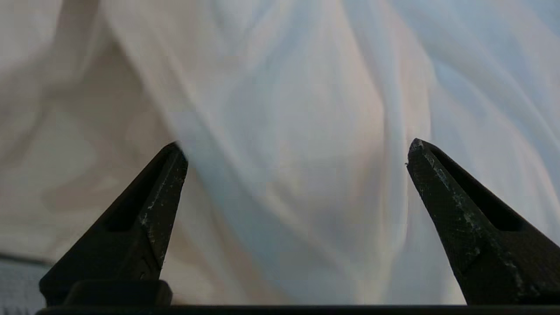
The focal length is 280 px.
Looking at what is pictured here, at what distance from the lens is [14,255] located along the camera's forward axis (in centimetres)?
22.5

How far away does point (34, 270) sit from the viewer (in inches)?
9.14

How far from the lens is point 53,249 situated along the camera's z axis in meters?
0.232

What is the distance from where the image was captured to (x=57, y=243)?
0.765 feet
